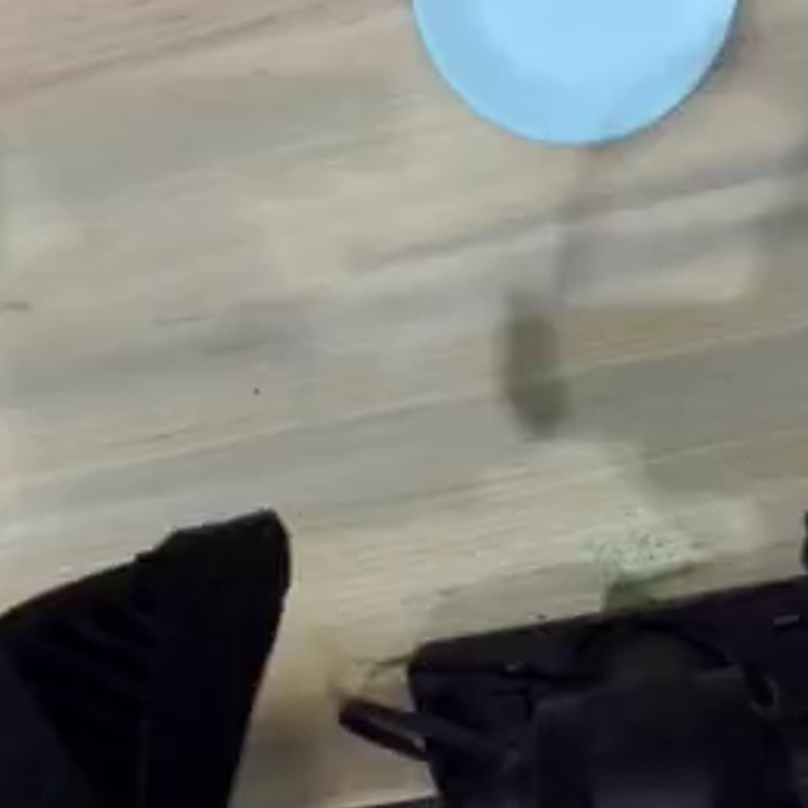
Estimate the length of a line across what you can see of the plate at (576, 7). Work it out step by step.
Actual size ≈ 10.8 cm
Opposite edges: (421, 31), (728, 31)
Apparent size = 728 - 421 = 307 px
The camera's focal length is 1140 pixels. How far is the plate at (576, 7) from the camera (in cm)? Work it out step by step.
Depth = focal length · actual size / apparent size = 1140 · 10.8 / 307 = 40.1 cm
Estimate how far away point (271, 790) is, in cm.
49.1
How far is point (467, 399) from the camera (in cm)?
44.3
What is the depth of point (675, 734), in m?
0.33
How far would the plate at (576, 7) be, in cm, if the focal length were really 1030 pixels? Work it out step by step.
Depth = focal length · actual size / apparent size = 1030 · 10.8 / 307 = 36.2 cm
